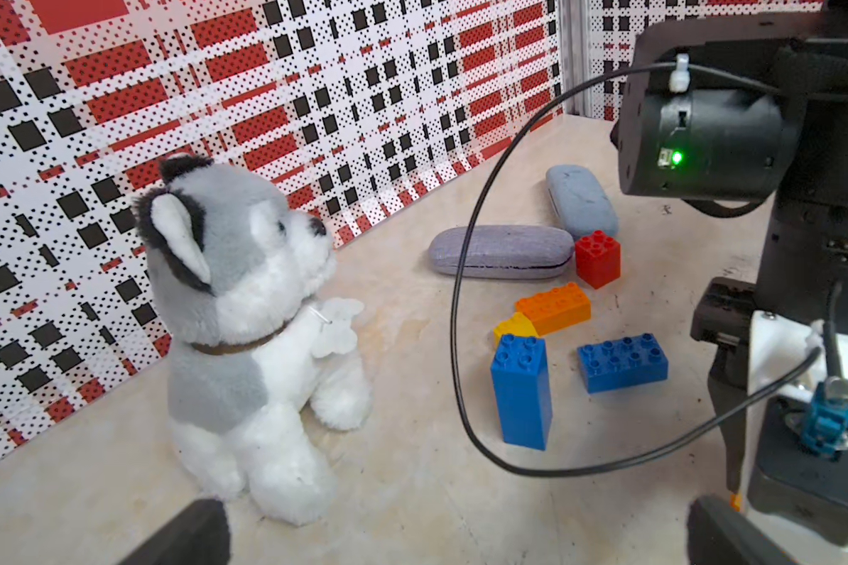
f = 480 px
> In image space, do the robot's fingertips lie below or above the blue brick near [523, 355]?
Below.
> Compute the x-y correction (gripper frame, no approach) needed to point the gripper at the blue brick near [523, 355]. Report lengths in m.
0.048 right / 0.117 down
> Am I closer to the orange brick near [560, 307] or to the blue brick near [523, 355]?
blue brick
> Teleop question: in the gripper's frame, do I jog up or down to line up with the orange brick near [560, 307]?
down
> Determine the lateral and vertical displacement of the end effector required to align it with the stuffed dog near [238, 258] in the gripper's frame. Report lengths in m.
0.126 left / 0.043 down
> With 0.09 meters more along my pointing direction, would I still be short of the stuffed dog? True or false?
True.
